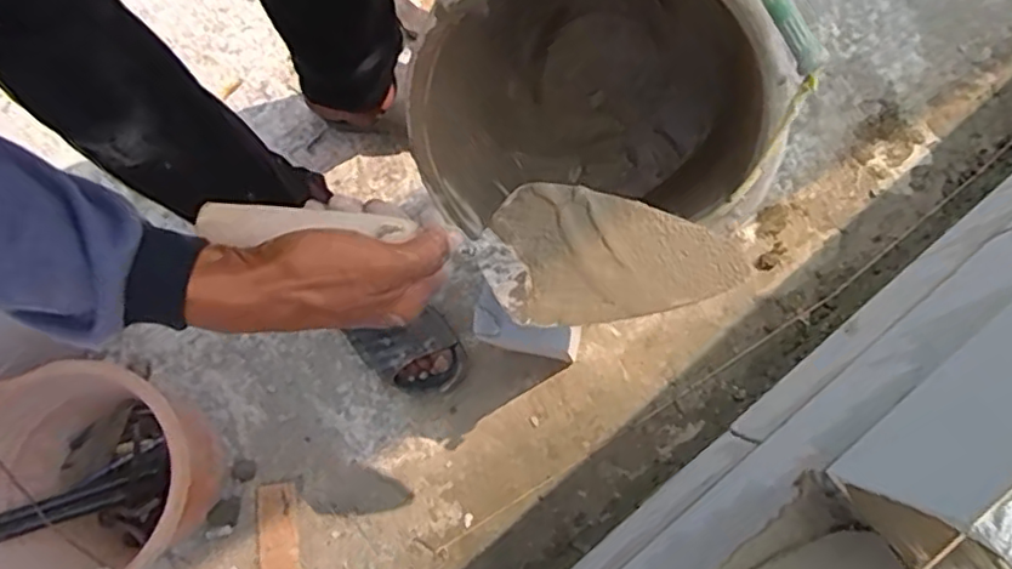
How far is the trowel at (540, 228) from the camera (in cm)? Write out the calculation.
Opposite edges: (206, 238), (734, 238)
Actual size ~ 32.4 cm
Size in the image = 734 - 206 = 528 px
Focal length ~ 720 px
Depth = focal length * actual size / size in the image = 720 * 32.4 / 528 = 44.2 cm
